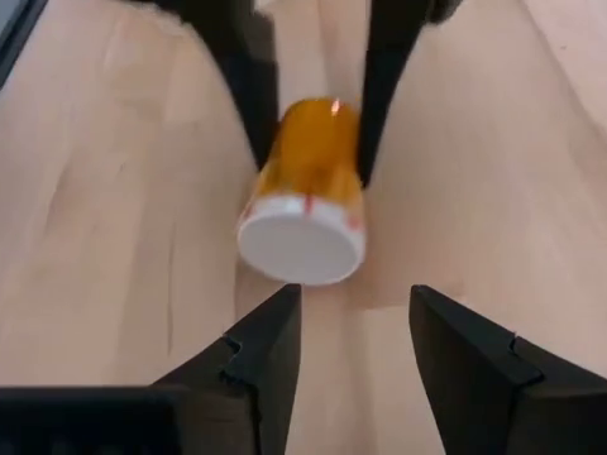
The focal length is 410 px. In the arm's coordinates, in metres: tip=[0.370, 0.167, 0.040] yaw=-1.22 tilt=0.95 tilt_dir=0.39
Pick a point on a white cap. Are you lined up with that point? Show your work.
White cap: pixel (299, 247)
Where the gripper would land, going straight down: (357, 353)
Offset right in the picture ≈ -0.019 m
Offset up in the picture ≈ 0.024 m
Picture right, in the arm's axes = (cos(yaw), sin(yaw)) = (cos(-1.22), sin(-1.22)) = (0.344, -0.939)
Picture up, in the arm's axes = (-sin(yaw), cos(yaw)) = (0.939, 0.344)
Move = offset right · picture right + offset up · picture up = -0.019 · (0.344, -0.939) + 0.024 · (0.939, 0.344) = (0.016, 0.026) m
Goal = tip + move = (0.370, 0.167) + (0.016, 0.026) = (0.386, 0.193) m
Distance to move = √(0.016² + 0.026²) = 0.031 m
Lined up (within 0.02 m)? 0.031 ≥ 0.02, so no
